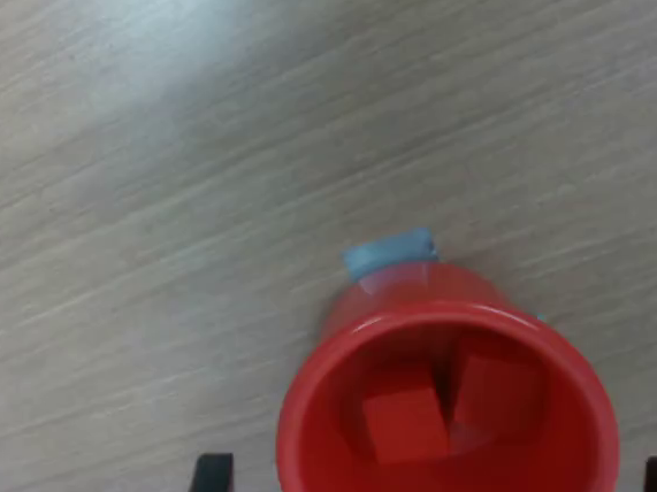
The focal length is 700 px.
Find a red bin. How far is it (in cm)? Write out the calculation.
Pixel: (410, 313)
Endpoints: (293, 382), (598, 382)
Size in pixels = 598 - 293 = 305 px
Actual size ≈ 8.3 cm
Distance = focal length × actual size / size in pixels = 700 × 8.3 / 305 = 19.0 cm
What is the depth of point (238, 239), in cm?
26.9
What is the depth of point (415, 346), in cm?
26.5
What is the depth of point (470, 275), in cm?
25.1
